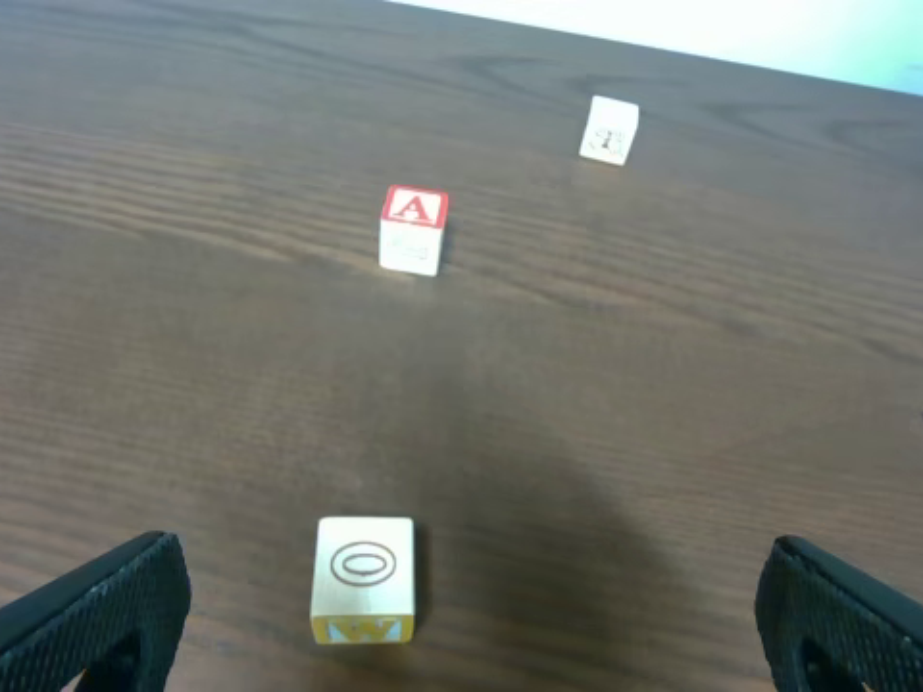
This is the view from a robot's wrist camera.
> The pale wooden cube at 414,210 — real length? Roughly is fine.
around 4 centimeters
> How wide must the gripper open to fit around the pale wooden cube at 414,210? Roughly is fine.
around 3 centimeters
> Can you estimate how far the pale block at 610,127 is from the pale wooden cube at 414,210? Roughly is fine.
around 17 centimeters
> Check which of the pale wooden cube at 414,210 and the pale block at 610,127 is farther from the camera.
the pale block
